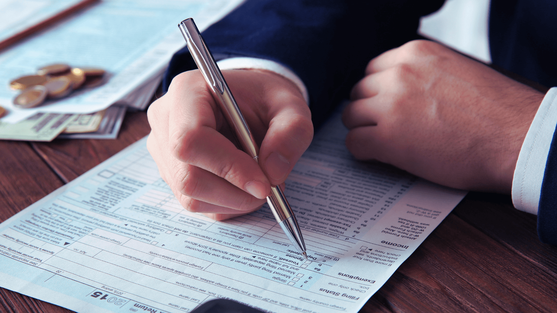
Q: what is distance of the pen clip to the camera
[1] 13.5 inches
[2] 9.3 inches
[3] 4.4 inches
[4] 6.4 inches
A: 2
Q: What is the length of the pen clip at its widest or tallest, whichever is longer?
[1] 0.5 inches
[2] 0.9 inches
[3] 0.3 inches
[4] 1.6 inches
A: 4
